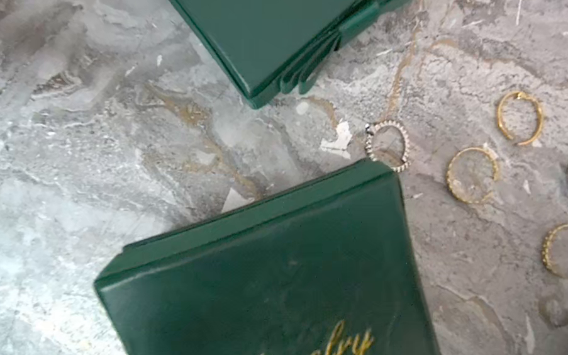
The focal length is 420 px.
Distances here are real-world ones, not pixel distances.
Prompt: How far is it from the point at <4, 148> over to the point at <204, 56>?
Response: 3.3 inches

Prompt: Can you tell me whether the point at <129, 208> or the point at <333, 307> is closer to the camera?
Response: The point at <333, 307>

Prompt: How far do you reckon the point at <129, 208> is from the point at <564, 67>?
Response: 7.2 inches

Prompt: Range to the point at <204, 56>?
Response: 6.7 inches

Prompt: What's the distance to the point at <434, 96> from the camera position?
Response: 6.5 inches

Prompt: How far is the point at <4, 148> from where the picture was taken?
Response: 6.8 inches

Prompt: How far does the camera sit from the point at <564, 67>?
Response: 6.4 inches

